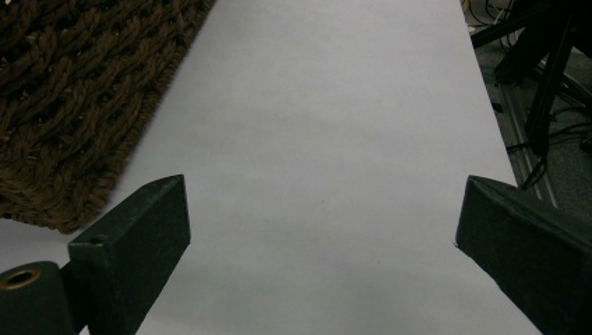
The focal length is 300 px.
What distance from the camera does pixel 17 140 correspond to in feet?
0.333

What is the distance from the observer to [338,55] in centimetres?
23.1

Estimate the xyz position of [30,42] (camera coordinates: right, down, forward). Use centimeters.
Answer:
(-8.7, -4.1, 9.9)

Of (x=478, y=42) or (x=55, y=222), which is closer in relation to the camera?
(x=55, y=222)

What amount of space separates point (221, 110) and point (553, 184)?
1.175m

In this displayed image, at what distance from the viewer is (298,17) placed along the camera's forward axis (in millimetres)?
256

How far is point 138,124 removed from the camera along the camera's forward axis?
0.550 ft

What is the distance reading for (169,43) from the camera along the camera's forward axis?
0.624 feet

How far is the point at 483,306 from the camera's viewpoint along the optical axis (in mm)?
137

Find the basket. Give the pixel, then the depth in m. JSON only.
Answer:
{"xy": [69, 105], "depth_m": 0.120}

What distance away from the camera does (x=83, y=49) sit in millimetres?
124

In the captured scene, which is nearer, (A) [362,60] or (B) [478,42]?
(A) [362,60]

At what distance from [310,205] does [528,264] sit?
0.102 meters

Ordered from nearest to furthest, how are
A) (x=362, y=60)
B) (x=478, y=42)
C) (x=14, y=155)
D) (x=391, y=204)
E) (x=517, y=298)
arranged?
(x=517, y=298)
(x=14, y=155)
(x=391, y=204)
(x=362, y=60)
(x=478, y=42)

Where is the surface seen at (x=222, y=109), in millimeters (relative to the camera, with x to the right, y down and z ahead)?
(-46, -36, 192)

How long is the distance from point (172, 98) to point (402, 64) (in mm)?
168

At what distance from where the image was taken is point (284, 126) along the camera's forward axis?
188 mm

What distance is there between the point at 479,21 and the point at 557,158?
69.8 cm
